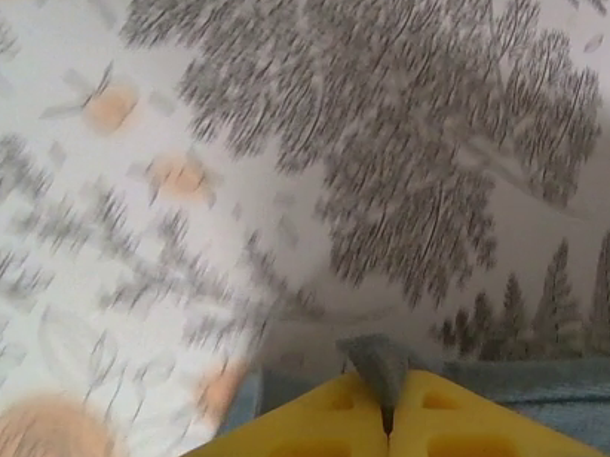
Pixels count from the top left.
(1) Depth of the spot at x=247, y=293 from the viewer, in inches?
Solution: Close to 7 in.
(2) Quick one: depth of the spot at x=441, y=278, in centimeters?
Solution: Close to 18 cm.
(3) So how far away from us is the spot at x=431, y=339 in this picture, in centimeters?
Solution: 19 cm from the camera.
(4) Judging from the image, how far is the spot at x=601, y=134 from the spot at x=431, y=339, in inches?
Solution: About 3 in.
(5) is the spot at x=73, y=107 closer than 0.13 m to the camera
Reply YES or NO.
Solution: NO.
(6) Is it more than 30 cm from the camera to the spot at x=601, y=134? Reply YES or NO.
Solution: NO.
